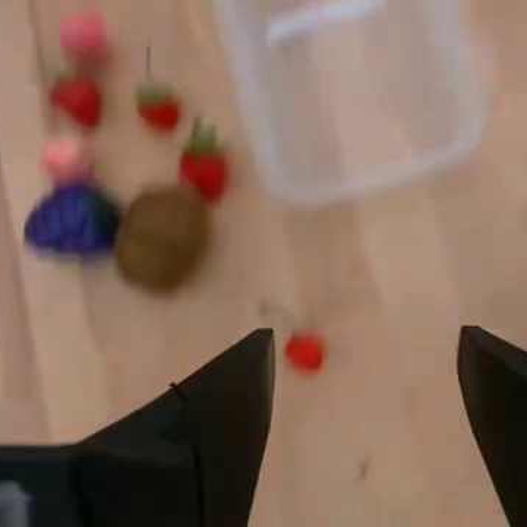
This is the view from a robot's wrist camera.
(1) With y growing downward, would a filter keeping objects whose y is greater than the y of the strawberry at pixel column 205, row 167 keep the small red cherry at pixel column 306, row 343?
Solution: Yes.
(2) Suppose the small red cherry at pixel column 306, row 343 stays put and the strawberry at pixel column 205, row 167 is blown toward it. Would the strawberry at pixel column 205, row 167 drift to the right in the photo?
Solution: Yes.
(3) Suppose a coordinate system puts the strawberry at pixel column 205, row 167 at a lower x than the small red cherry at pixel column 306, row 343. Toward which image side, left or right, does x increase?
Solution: Right.
